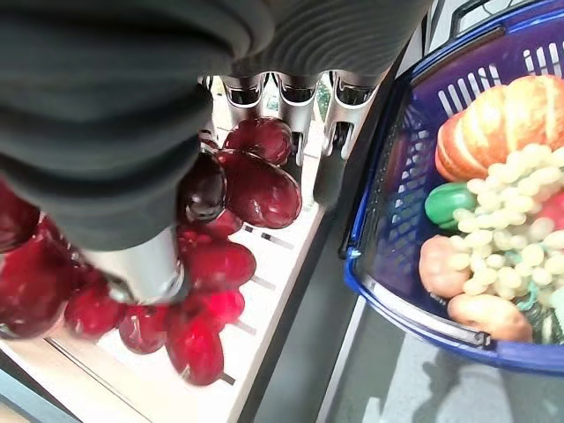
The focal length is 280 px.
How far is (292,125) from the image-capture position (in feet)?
0.44

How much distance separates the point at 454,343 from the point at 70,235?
31.9 cm

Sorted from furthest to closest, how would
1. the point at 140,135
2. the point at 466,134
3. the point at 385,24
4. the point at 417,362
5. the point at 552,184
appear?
the point at 417,362, the point at 466,134, the point at 552,184, the point at 385,24, the point at 140,135

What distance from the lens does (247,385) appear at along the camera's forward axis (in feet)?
0.93

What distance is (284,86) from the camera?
0.378ft

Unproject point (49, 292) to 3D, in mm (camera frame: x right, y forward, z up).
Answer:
(-78, 98, -23)

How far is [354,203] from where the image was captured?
0.39 m

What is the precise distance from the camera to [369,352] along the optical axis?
25.76 inches

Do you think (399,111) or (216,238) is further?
(399,111)

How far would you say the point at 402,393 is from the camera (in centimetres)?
59.1

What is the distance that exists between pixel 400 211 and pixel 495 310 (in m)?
0.18

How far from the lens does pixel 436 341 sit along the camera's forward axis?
279 mm

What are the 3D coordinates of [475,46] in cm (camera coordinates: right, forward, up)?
(31.5, 42.1, 27.9)

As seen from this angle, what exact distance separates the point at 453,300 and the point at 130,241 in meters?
0.46

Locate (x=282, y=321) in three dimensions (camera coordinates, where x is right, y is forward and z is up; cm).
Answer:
(1.4, 30.5, -10.2)

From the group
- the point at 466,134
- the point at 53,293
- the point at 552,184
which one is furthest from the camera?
the point at 466,134

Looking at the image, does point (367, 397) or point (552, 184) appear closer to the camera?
point (552, 184)

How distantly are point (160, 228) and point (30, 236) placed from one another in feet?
0.22

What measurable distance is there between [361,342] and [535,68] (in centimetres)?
60.4

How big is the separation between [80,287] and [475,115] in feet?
1.64

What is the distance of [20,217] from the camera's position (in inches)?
3.88

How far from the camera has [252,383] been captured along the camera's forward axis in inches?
11.28

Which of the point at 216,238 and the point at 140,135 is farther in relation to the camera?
the point at 216,238
